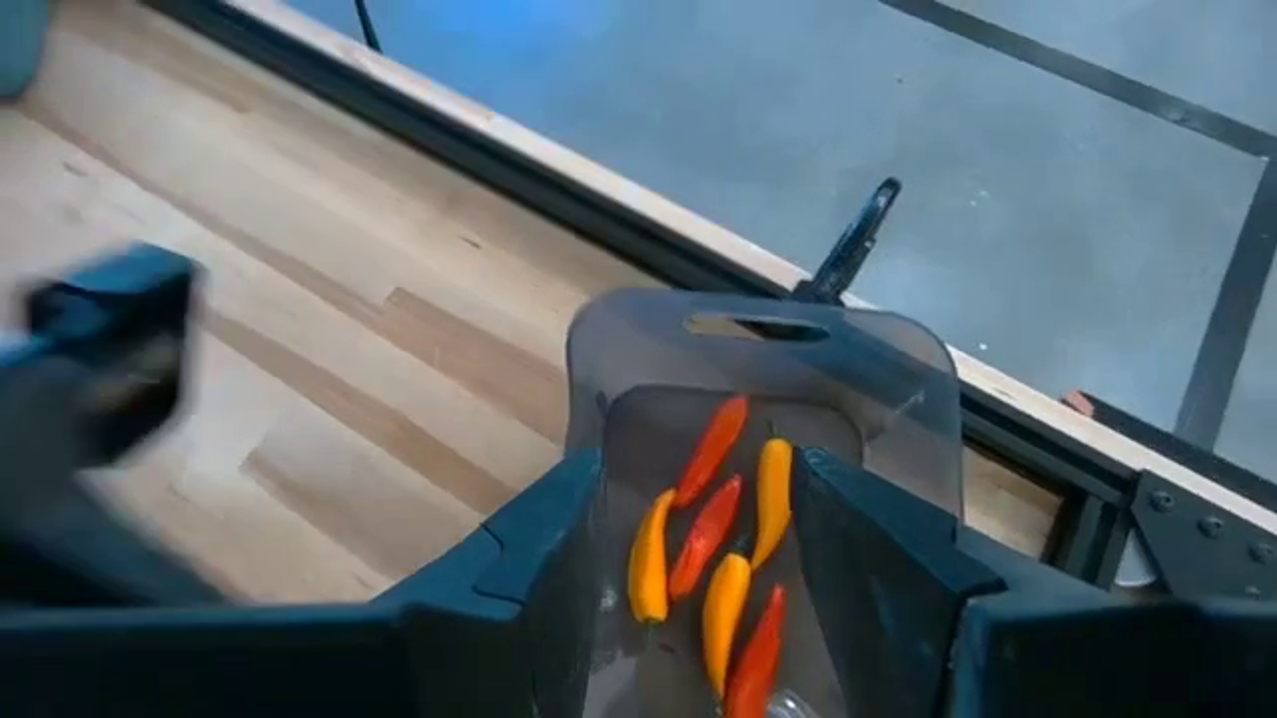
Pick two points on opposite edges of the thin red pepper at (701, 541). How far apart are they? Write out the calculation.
Real size: about 5.9 cm
Opposite edges: (671, 597), (739, 475)
Apparent size = sqrt((739 - 671)^2 + (597 - 475)^2) = 140 px
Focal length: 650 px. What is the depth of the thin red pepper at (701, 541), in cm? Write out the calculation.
Distance = focal length * real size / apparent size = 650 * 5.9 / 140 = 27.4 cm
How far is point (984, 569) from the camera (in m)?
0.064
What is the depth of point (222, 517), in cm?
28.8
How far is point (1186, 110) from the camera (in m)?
1.468
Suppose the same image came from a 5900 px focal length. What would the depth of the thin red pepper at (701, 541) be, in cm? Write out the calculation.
Distance = focal length * real size / apparent size = 5900 * 5.9 / 140 = 248.6 cm
